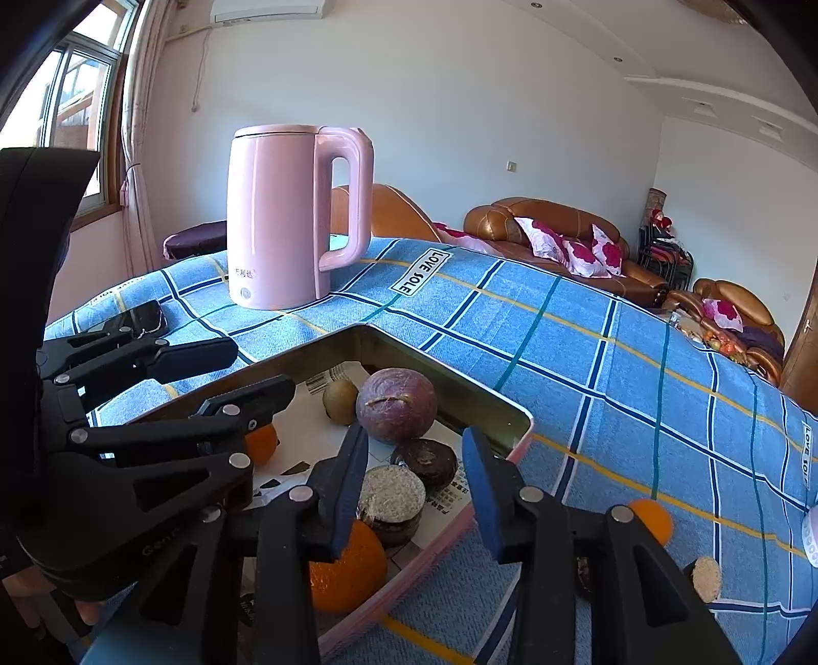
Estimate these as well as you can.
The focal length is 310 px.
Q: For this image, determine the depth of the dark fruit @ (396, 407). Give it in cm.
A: Around 16.9cm.
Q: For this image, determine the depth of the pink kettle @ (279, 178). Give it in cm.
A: Around 27.1cm.
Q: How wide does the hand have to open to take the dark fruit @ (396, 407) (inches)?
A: I'd say 1.9in.
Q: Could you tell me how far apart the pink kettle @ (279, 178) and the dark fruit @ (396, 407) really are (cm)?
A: Best guess: 26.8cm.
